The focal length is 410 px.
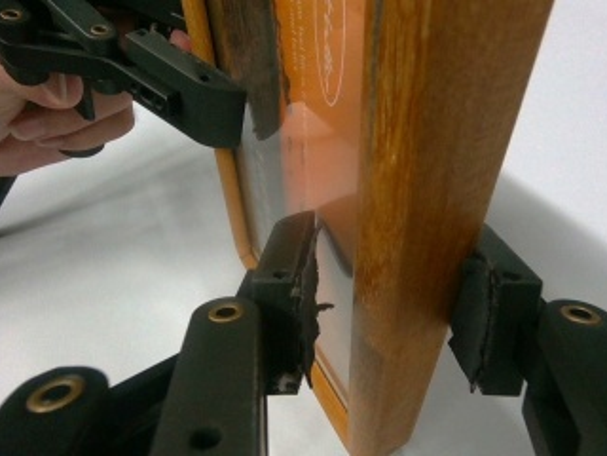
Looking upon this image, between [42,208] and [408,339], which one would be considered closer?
[408,339]

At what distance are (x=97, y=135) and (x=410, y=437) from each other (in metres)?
0.198

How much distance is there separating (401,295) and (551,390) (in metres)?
0.029

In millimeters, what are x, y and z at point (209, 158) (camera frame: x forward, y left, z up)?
(306, 67, 50)

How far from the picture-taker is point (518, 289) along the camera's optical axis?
0.070m

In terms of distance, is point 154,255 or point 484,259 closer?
point 484,259

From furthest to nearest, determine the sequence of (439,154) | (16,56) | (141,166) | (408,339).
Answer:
(141,166), (16,56), (408,339), (439,154)

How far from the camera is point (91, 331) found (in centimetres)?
23.9

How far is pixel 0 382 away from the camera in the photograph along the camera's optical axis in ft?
0.785

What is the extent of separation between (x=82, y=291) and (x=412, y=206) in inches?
9.97

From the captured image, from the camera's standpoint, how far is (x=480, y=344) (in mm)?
76

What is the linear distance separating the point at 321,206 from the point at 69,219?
0.908 feet

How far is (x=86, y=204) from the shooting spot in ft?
1.049

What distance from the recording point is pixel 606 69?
230mm

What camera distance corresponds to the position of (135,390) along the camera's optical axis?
6.8 centimetres

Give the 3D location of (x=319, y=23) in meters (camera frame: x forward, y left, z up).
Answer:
(0.078, -0.003, 0.039)

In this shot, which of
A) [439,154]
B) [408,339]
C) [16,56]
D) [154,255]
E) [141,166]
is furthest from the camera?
[141,166]

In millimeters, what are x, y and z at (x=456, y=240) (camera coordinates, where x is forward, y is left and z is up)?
(75, -29, -2)

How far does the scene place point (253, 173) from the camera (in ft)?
0.578

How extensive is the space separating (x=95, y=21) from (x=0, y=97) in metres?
0.074

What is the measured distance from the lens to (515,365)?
75 millimetres

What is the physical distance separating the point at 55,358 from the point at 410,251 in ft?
0.778

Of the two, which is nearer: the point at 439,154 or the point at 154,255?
the point at 439,154
